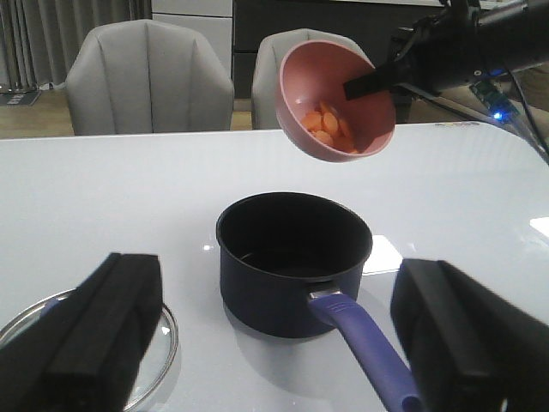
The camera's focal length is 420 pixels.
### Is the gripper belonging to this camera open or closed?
The gripper is open.

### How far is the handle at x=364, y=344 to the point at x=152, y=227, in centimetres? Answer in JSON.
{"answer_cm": 38.1}

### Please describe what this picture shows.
A robotic arm holds a tilted pink bowl of orange pieces above a black pot with a purple handle on a white table, with grey chairs behind it.

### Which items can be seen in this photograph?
The visible items include a pink bowl containing orange pieces, a black pot with a purple handle, a round transparent lid, a white table, grey chairs and a robotic arm.

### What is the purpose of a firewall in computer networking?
A firewall monitors and filters network traffic according to security rules in order to block unauthorised access.

